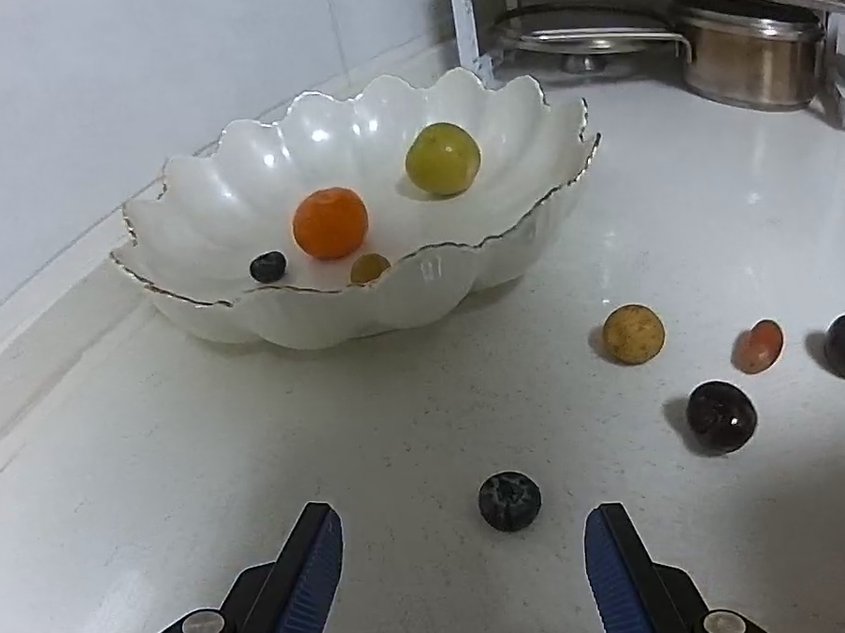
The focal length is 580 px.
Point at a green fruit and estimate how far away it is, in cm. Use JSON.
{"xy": [446, 154], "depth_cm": 34.3}
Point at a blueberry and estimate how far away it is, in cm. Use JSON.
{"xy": [508, 495], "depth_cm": 20.0}
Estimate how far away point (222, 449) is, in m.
0.250
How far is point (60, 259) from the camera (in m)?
0.305
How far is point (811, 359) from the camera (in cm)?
23.9
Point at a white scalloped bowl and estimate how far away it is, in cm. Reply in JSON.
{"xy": [222, 208], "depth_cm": 36.5}
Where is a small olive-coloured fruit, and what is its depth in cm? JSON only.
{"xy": [633, 335], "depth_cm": 24.1}
